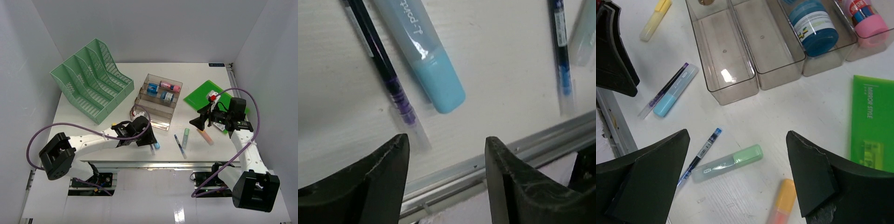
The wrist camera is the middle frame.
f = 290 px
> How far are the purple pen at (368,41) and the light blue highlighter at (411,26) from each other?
~26 millimetres
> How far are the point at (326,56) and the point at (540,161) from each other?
~240 millimetres
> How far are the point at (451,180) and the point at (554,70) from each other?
~137 millimetres
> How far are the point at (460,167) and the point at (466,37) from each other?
~113 millimetres
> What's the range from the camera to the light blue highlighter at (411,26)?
~163 millimetres
